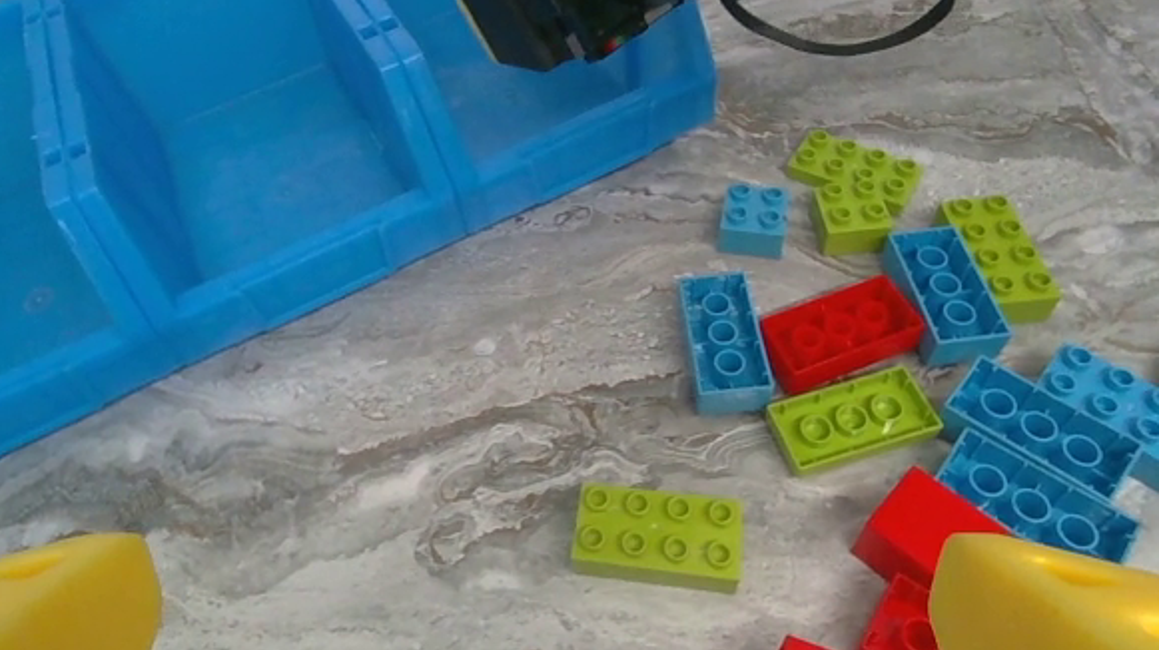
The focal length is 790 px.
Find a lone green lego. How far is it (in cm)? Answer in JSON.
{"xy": [659, 531], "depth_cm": 30.4}
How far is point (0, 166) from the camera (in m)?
0.494
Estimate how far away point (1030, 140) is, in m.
0.427
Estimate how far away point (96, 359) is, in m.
0.351
